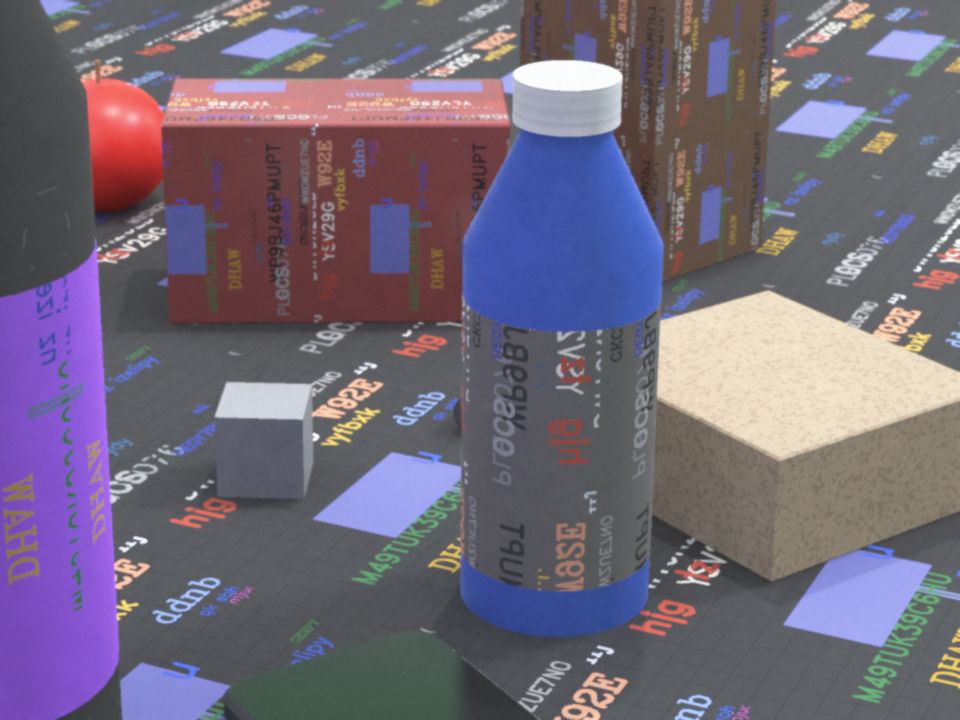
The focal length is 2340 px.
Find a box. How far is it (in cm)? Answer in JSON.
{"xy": [798, 435], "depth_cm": 71.2}
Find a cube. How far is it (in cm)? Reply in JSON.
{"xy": [264, 440], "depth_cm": 75.6}
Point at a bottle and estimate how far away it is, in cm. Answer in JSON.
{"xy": [560, 368], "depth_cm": 64.8}
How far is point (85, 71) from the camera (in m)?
1.230
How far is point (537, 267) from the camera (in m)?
0.639
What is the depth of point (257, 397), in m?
0.768
